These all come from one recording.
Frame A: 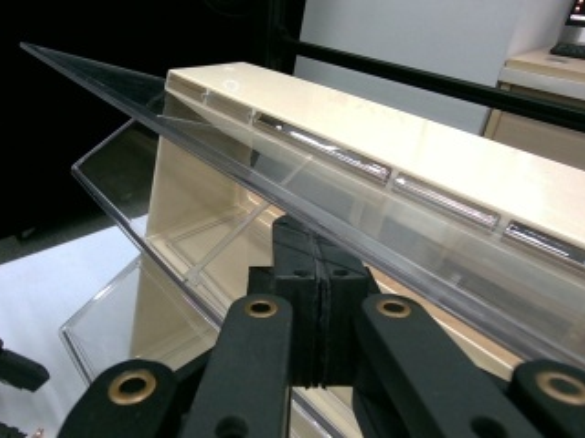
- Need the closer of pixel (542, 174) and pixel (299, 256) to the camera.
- Pixel (299, 256)
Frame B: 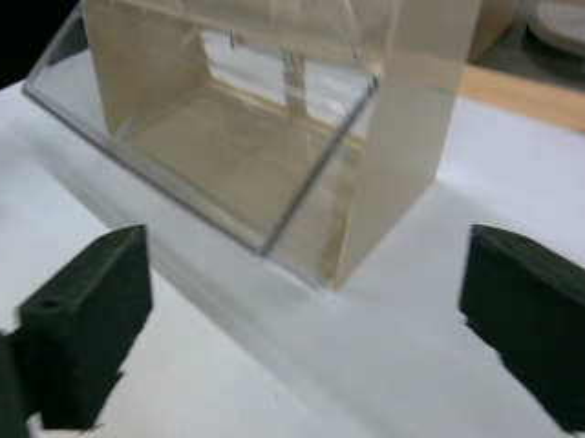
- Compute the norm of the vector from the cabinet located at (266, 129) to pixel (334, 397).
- 23.4 cm
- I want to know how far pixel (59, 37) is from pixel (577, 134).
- 41.6 cm
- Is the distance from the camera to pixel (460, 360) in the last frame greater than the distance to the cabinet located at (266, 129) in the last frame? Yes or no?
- No
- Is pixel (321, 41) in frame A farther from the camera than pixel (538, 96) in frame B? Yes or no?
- Yes
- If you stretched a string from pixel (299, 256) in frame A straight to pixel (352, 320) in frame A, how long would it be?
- 1.8 cm
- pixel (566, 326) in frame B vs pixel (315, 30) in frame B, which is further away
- Pixel (315, 30) in frame B
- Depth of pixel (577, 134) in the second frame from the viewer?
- 32.7 cm
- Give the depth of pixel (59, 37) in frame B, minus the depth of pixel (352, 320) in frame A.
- 21.8 cm
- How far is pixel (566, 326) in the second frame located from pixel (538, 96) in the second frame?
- 40.1 cm
